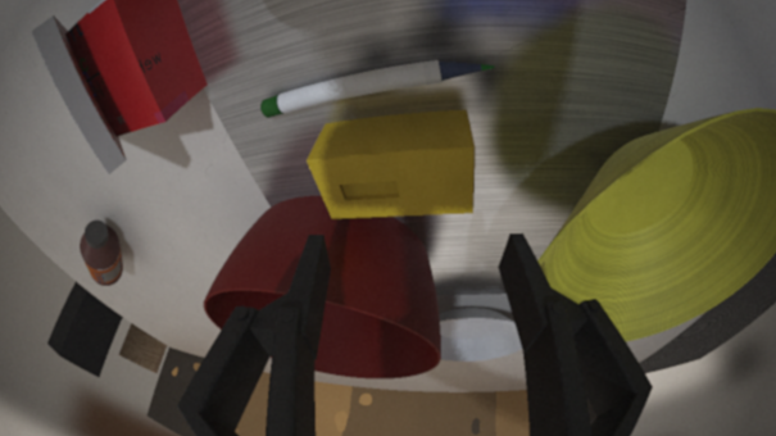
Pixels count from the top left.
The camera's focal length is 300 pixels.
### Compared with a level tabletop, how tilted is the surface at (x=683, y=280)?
49°

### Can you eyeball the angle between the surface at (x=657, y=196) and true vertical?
90°

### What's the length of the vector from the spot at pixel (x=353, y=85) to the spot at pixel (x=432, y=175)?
5.3 cm

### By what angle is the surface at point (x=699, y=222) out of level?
49°

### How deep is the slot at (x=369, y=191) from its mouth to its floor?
0.3 cm

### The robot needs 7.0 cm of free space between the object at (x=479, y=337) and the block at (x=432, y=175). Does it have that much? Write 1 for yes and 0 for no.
1

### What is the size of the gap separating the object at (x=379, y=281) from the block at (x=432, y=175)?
1.0 cm

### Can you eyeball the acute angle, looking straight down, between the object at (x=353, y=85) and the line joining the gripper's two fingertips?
13°

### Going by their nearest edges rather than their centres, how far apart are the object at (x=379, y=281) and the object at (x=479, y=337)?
1.9 cm

